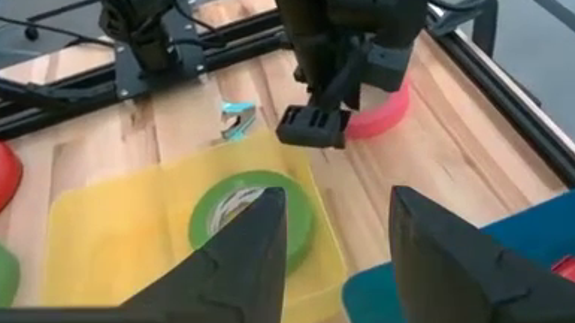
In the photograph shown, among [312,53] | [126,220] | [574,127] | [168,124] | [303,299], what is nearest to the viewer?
[303,299]

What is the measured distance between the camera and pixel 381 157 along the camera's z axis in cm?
53.2

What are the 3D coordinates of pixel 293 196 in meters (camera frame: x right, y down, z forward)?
(0.007, 0.034, 0.490)

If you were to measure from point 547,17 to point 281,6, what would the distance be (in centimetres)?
189.4

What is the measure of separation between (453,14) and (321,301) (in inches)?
16.13

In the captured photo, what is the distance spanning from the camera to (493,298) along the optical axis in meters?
0.063

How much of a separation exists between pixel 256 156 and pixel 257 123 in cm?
7.9

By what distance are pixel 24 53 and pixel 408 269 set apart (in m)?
2.661

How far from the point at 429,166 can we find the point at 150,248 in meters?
0.304

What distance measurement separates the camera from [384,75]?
440 mm

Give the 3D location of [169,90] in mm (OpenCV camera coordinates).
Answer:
(-163, -99, 672)

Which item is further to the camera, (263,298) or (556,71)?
(556,71)

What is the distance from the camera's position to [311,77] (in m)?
0.464

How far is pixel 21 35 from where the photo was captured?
8.228ft

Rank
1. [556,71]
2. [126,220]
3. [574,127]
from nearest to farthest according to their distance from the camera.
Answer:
1. [126,220]
2. [574,127]
3. [556,71]

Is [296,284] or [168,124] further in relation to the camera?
[168,124]

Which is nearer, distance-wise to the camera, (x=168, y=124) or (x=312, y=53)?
(x=312, y=53)

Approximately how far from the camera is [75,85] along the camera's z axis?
70.2 centimetres

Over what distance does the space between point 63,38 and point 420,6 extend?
246.2 centimetres

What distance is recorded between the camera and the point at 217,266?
0.226 ft

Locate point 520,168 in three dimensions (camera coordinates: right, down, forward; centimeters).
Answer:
(23.8, 0.7, 49.1)

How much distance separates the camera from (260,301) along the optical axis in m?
0.068

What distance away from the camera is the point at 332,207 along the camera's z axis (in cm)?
50.6
